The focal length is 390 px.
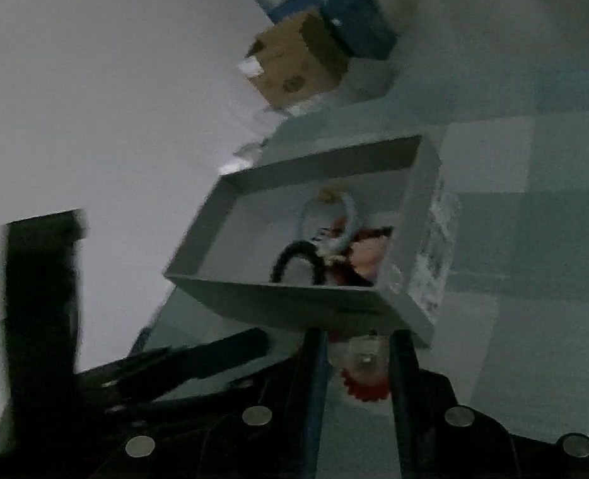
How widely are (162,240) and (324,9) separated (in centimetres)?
89.0

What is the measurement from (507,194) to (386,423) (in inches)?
5.72

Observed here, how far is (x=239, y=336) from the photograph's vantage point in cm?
22.3

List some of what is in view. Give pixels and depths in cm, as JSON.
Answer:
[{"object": "small red-edged ornament", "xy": [364, 366], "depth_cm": 11.9}]

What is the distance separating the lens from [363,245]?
0.684 feet

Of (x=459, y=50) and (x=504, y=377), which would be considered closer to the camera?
(x=504, y=377)

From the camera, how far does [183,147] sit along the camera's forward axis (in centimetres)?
110.4

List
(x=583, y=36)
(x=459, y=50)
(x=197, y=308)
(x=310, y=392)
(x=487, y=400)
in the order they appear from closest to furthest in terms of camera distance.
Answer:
(x=310, y=392)
(x=487, y=400)
(x=197, y=308)
(x=583, y=36)
(x=459, y=50)

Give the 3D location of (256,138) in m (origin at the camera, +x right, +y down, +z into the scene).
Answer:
(-0.134, -0.337, 1.275)

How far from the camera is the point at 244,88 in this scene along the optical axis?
1.219 meters

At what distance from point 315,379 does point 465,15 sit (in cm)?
158.3

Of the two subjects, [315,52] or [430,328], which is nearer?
[430,328]

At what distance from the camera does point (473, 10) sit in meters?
1.208

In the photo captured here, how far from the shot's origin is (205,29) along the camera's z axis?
3.574 ft

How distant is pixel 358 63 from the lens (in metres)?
1.171

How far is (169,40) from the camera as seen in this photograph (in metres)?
1.017

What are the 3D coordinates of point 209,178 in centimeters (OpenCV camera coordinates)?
(-26.6, -18.5, 117.6)

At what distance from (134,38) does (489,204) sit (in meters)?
1.094
